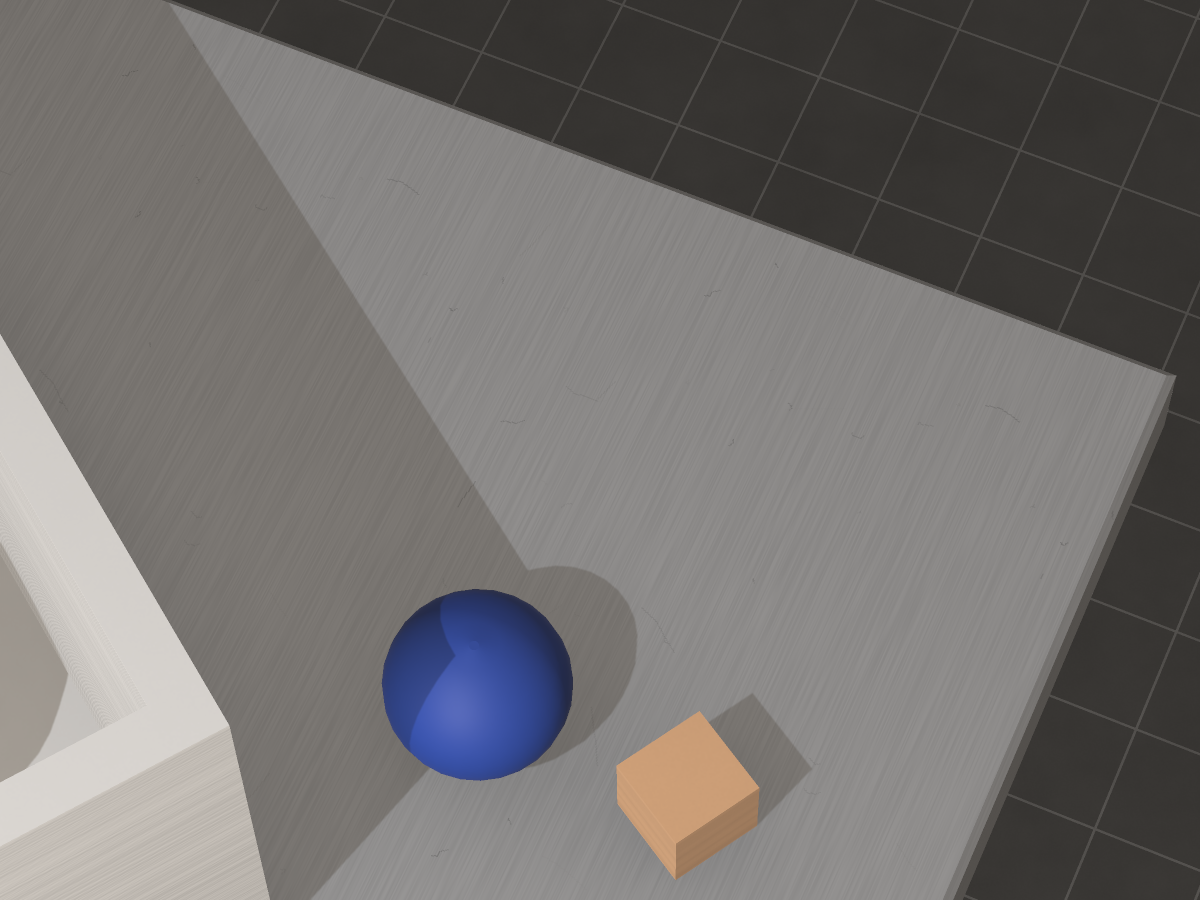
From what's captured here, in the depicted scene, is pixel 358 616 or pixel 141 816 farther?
pixel 358 616

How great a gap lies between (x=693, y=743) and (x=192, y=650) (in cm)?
12.2

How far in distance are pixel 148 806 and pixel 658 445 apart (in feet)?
0.644

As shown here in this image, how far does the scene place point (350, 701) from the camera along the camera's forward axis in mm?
950

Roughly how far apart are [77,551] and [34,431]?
0.029 meters

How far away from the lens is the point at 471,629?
0.912 metres

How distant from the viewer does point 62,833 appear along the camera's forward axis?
81.8cm

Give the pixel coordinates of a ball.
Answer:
(477, 684)

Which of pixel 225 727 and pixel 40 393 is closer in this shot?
pixel 225 727

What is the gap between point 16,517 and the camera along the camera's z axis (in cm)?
88.3

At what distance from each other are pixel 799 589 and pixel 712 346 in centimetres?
6.7

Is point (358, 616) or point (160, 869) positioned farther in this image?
point (358, 616)

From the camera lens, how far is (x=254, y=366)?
99.0cm

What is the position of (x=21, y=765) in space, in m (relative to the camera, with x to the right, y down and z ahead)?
(-0.131, 0.072, 0.941)

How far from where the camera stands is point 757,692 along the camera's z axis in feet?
3.118

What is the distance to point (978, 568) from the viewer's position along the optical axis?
964mm

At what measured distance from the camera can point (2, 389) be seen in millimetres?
852

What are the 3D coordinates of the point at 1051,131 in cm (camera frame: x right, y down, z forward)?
(22.8, -16.1, 209.0)
